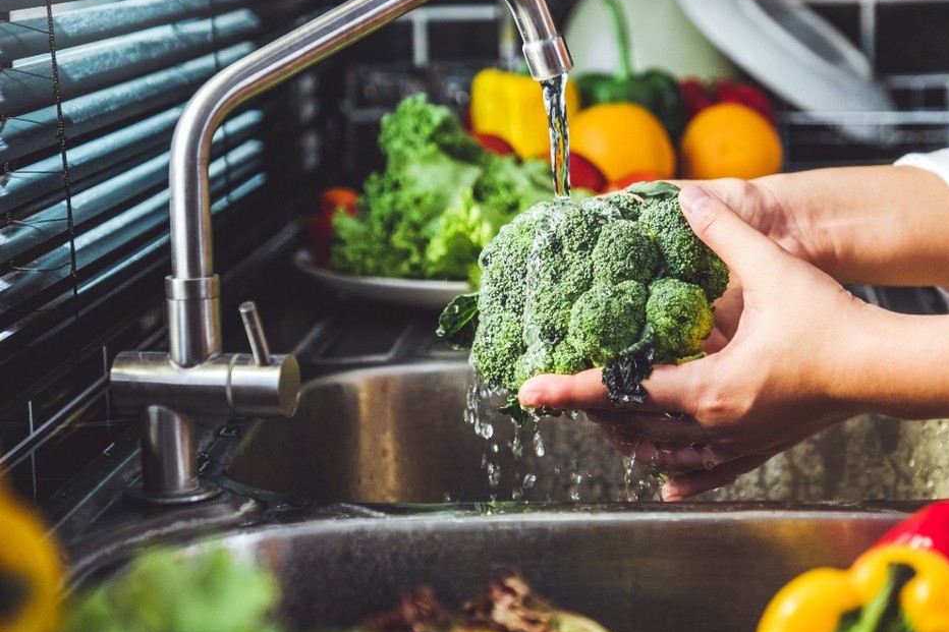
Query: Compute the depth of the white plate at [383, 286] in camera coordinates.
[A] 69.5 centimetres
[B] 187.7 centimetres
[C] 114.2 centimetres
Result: C
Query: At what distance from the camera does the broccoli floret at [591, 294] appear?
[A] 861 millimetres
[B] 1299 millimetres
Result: A
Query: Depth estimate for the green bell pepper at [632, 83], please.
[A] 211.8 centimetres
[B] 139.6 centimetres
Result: B
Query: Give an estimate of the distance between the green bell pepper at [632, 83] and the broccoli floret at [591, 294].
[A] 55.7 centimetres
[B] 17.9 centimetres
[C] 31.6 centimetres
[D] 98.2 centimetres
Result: A
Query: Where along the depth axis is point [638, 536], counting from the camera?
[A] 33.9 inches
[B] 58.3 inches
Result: A
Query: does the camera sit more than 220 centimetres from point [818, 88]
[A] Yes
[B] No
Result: B
